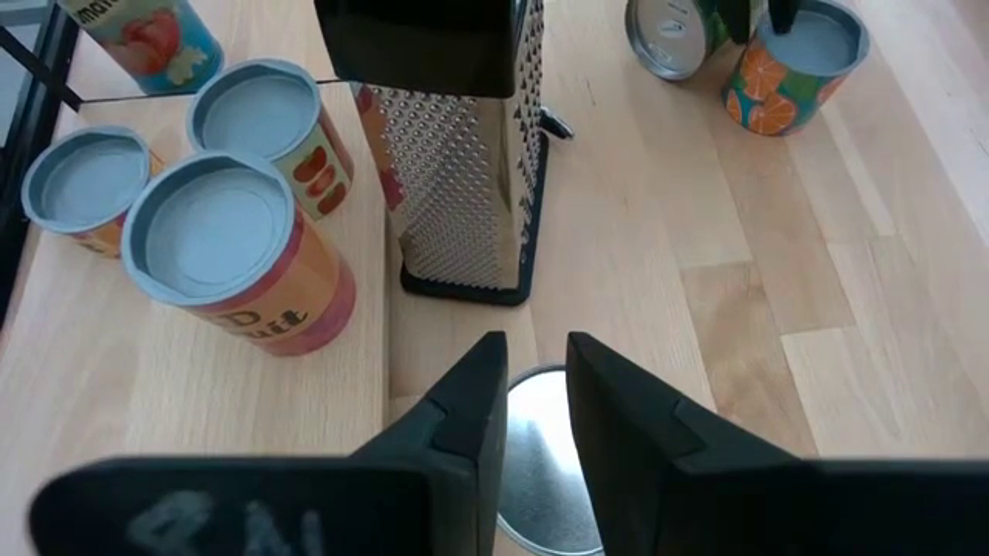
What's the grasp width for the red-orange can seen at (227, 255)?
Around 6.1 cm
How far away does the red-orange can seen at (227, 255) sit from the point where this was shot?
Around 18.6 cm
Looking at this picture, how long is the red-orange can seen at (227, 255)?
Around 9.8 cm
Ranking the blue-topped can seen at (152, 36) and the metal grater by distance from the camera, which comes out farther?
The blue-topped can
